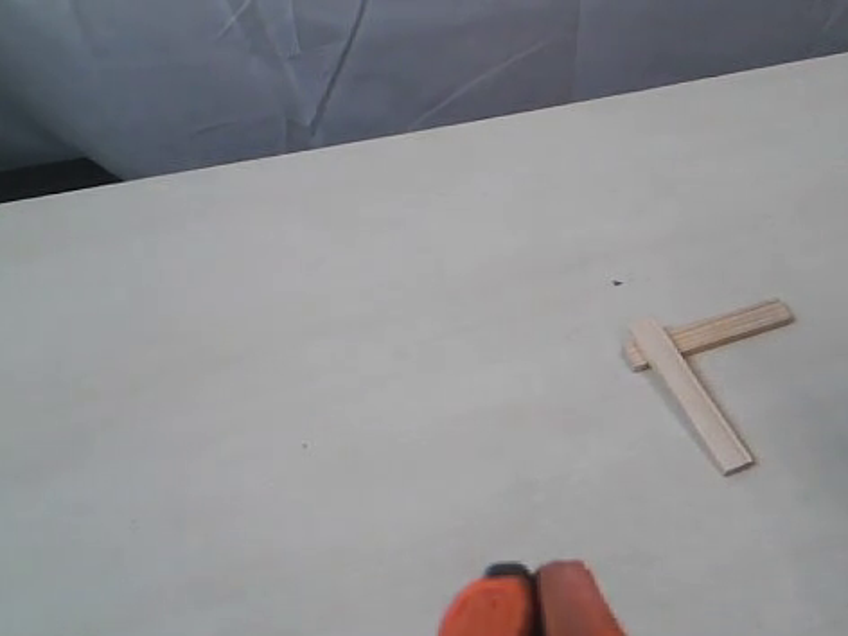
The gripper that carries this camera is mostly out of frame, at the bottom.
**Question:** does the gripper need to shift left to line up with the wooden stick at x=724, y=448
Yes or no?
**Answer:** No

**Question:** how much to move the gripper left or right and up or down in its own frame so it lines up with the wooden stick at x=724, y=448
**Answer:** Move the gripper 10.7cm to the right and 13.0cm down.

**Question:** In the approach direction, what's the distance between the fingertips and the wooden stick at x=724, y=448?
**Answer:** Something like 34.8cm.

